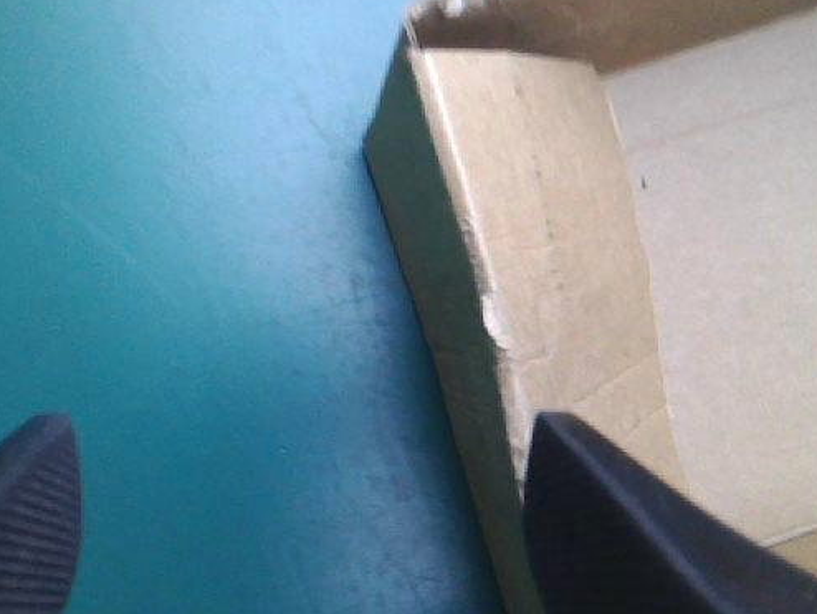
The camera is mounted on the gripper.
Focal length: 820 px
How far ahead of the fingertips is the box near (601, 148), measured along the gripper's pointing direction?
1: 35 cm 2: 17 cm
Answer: 2
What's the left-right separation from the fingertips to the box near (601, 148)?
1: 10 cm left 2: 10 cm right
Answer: 2
